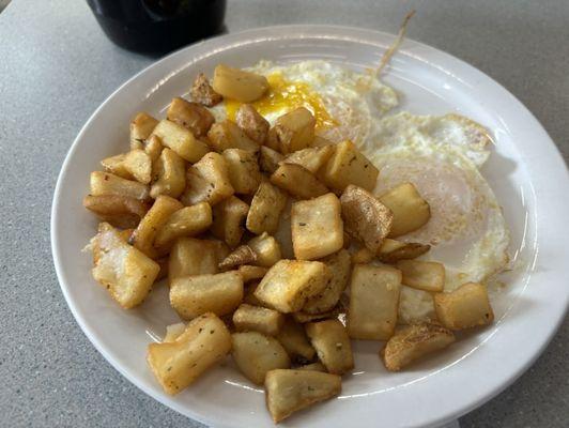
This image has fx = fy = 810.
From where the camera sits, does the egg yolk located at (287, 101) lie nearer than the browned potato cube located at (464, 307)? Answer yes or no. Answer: No.
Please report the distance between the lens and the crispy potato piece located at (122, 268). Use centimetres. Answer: 38.5 centimetres.
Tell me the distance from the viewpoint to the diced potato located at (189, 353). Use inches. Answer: 13.9 inches.
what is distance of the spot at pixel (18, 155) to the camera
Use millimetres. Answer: 494 millimetres.
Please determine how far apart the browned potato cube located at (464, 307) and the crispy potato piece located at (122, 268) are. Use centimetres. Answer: 16.3 centimetres.
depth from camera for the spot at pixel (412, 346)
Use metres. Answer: 0.366 metres.
